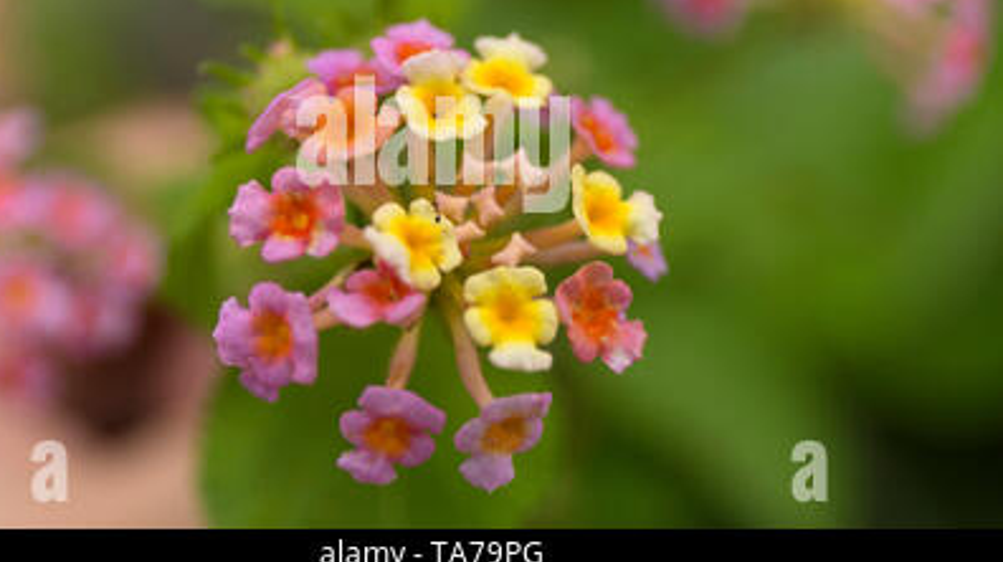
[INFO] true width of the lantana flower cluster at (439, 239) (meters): 0.032
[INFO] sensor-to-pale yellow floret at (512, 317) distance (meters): 0.154
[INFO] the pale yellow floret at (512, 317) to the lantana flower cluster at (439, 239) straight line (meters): 0.008
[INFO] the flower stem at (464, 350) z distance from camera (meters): 0.159
